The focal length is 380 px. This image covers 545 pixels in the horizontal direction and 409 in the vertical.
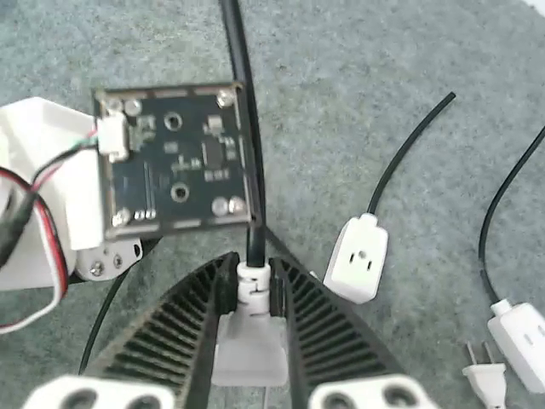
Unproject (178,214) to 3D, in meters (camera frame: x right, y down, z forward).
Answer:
(-0.027, 0.002, 0.102)

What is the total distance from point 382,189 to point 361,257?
0.062m

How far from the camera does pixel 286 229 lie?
0.865ft

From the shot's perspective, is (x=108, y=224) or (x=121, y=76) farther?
(x=121, y=76)

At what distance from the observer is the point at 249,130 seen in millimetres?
109

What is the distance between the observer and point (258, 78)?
0.975 ft

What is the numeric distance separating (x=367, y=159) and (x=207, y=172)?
203mm

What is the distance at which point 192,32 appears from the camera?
302 millimetres

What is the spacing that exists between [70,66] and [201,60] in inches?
3.70

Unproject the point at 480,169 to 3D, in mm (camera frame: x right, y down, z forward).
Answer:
(154, -27, 298)

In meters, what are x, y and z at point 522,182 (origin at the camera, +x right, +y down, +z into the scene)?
(0.187, -0.017, 0.299)

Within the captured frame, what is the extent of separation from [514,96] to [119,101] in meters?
0.331

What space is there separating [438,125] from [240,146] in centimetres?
24.4

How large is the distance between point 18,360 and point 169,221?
19.0cm

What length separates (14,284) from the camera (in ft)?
0.438

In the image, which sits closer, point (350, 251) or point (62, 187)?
point (62, 187)

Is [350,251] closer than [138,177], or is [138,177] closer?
[138,177]

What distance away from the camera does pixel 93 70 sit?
28.1 centimetres

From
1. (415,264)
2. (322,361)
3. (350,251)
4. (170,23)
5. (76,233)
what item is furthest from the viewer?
(170,23)

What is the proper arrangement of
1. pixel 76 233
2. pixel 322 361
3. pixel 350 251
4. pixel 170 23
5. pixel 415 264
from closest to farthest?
1. pixel 322 361
2. pixel 76 233
3. pixel 350 251
4. pixel 415 264
5. pixel 170 23

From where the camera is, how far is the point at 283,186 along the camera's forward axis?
0.273 m

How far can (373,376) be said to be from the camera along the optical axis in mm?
81

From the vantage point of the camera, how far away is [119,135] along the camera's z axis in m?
0.102
